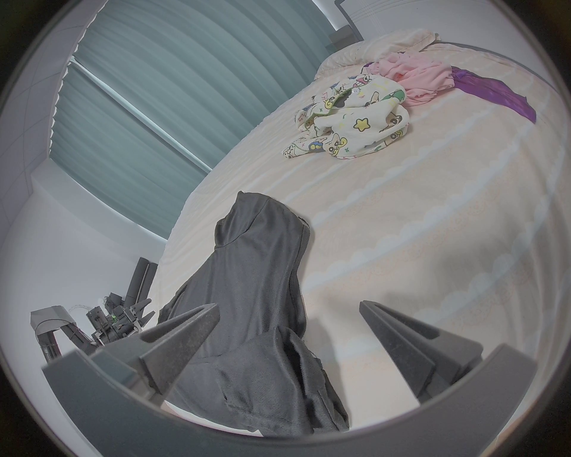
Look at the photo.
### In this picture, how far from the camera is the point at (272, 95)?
about 42.9 in

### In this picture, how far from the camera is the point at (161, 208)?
about 68.7 in

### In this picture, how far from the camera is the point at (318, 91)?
about 22.3 in

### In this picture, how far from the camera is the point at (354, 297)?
about 5.2 in

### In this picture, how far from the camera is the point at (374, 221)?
about 6.1 in

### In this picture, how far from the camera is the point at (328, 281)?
about 6.2 in

